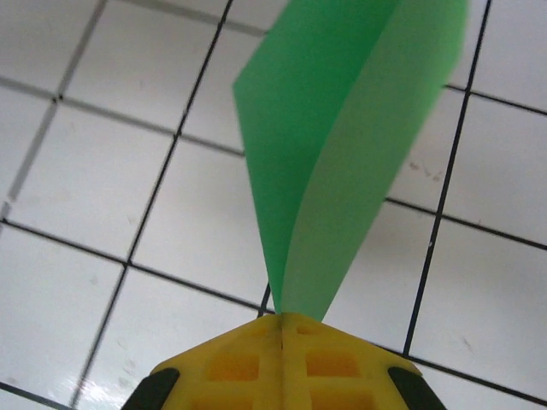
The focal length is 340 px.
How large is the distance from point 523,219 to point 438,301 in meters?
0.086

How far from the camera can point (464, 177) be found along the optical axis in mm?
244

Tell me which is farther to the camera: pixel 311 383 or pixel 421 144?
pixel 421 144

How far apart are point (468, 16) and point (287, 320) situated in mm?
298

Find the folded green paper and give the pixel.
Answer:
(342,128)

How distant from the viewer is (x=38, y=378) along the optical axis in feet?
0.734

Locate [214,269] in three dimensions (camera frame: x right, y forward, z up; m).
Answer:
(-0.041, 0.235, -0.042)

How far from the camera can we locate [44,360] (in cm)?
22.6

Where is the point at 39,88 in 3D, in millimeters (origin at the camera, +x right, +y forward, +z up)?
(-183, 262, 94)

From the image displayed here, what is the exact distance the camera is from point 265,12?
10.61 inches

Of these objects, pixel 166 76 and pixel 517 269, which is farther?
pixel 166 76

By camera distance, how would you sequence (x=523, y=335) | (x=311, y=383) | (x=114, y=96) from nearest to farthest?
1. (x=311, y=383)
2. (x=523, y=335)
3. (x=114, y=96)

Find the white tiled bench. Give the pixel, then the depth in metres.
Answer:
(78, 171), 0.249 metres

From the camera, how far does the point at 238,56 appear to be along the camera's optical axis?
0.263m

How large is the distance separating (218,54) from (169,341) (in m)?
0.216

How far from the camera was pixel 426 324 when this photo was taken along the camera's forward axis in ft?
0.743

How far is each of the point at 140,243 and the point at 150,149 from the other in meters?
0.070

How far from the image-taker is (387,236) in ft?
0.779

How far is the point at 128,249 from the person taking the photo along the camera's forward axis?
0.782 ft
